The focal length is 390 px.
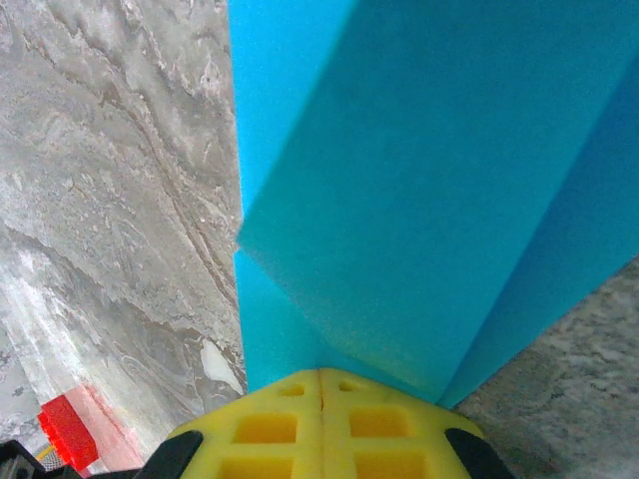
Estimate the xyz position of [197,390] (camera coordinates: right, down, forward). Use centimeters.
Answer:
(-4.7, 5.8, 14.9)

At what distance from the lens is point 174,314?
139mm

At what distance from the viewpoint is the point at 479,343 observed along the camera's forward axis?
0.064m

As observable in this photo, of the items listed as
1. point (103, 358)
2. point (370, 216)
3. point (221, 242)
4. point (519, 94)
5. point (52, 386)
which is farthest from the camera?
point (52, 386)

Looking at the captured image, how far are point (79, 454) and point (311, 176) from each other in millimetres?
388

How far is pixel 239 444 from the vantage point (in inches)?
2.37

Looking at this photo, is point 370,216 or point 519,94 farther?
point 370,216

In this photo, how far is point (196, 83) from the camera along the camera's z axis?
8.8 cm

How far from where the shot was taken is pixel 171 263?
0.415 feet

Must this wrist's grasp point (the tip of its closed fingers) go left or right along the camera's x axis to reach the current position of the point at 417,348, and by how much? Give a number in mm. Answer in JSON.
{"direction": "right", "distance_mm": 17}

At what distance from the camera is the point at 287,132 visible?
0.075 m

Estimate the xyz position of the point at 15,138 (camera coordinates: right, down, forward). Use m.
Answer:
(-0.152, -0.051, 0.193)

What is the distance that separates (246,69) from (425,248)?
0.160 feet

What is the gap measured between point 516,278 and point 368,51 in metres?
0.041

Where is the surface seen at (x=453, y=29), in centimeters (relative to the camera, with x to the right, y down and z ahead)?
(1.8, -2.8, 5.1)

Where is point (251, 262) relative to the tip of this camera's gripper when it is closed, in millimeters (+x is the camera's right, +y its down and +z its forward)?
(-18, -30, 3)

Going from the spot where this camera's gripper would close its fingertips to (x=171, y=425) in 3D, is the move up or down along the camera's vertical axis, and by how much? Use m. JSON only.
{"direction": "down", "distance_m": 0.053}

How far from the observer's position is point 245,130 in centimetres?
8.2

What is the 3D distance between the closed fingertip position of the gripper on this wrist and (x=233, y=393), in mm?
50

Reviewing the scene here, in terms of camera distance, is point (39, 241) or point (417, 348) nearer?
point (417, 348)

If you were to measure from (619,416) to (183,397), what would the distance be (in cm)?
15.2

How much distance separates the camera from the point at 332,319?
84mm

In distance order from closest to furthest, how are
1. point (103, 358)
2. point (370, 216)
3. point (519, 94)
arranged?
point (519, 94)
point (370, 216)
point (103, 358)

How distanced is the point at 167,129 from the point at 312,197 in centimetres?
5.1

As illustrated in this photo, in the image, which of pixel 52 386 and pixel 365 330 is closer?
pixel 365 330

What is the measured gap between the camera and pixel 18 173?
0.212 meters
